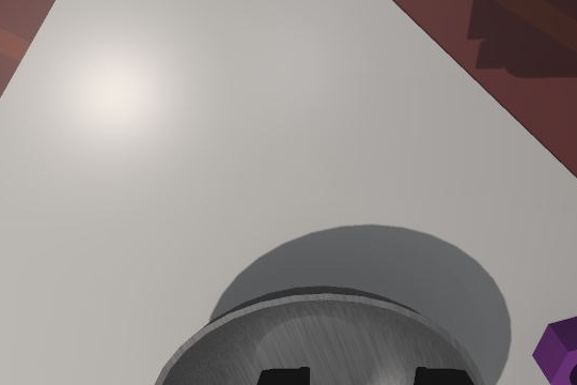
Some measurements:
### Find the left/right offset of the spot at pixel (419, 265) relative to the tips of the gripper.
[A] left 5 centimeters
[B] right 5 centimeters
[B]

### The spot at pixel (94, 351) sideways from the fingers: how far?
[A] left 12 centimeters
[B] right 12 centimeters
[A]

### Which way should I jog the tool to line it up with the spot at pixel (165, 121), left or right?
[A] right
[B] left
[B]

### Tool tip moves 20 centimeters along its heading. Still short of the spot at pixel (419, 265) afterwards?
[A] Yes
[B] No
[B]

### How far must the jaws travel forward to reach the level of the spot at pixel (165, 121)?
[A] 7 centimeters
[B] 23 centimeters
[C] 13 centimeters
[C]

